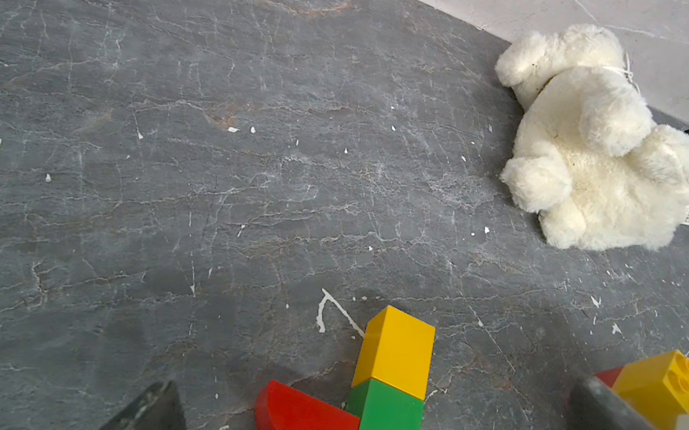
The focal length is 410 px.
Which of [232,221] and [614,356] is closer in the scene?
[232,221]

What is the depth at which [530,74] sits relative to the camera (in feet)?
1.33

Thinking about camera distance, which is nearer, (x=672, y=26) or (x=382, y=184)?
(x=382, y=184)

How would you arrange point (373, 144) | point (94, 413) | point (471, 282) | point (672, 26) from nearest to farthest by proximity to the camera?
point (94, 413) < point (471, 282) < point (373, 144) < point (672, 26)

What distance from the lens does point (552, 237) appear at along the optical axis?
35.0cm

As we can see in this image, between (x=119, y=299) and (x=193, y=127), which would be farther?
(x=193, y=127)

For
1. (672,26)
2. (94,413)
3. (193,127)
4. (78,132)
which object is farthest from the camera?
(672,26)

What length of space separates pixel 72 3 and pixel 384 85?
0.825 ft

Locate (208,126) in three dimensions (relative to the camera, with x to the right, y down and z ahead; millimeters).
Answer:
(-95, -60, 296)

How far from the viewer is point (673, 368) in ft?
0.77

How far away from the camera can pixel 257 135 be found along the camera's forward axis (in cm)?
30.6

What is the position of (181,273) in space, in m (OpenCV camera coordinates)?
(-0.090, 0.029, 0.244)

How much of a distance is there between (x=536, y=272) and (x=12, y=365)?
33.6 cm

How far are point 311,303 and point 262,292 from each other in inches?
1.20

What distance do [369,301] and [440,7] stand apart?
42.2cm

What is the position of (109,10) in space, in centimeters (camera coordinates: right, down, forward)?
(-17.6, -14.6, 31.3)

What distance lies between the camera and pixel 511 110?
44.2 centimetres

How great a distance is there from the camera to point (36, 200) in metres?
0.24

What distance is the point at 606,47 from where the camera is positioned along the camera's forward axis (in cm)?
37.8

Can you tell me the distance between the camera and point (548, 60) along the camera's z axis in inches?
15.49

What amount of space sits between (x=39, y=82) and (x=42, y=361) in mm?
162

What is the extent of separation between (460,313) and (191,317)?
0.574ft

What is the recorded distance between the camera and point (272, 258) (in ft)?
0.87
